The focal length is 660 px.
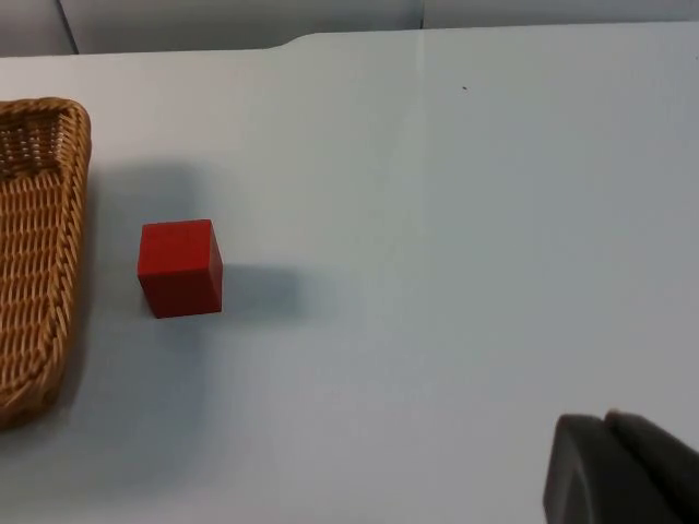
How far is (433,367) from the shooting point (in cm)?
45.8

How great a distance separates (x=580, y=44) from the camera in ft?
2.373

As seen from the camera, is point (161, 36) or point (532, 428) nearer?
point (532, 428)

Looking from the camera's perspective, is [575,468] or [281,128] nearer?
[575,468]

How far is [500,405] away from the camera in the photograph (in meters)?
0.437

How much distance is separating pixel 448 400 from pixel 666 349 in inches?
6.20

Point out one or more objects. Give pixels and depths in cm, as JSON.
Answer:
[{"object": "cube", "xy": [180, 268], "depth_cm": 45.6}]

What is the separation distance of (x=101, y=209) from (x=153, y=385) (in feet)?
0.635

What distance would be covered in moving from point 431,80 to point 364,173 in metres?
0.160

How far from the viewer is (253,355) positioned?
468 mm

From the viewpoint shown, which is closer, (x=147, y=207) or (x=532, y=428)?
(x=532, y=428)

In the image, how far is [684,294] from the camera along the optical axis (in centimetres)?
49.4

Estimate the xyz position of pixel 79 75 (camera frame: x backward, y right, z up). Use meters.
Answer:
(-0.707, -0.283, 0.216)

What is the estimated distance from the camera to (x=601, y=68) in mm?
692

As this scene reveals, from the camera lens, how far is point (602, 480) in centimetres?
9.4

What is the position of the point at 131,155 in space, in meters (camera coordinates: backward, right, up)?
(-0.617, -0.200, 0.116)

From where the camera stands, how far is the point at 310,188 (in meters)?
0.583

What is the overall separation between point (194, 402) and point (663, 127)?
489 millimetres
